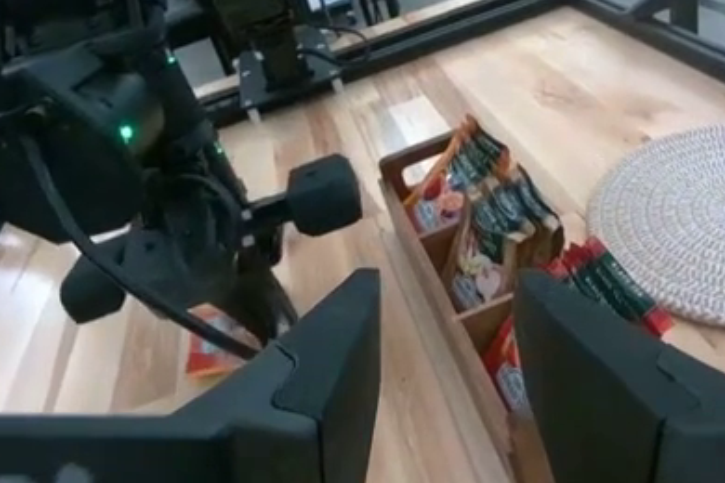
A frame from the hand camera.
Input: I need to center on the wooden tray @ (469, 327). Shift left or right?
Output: right
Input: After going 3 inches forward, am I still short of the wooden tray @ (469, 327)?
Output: yes
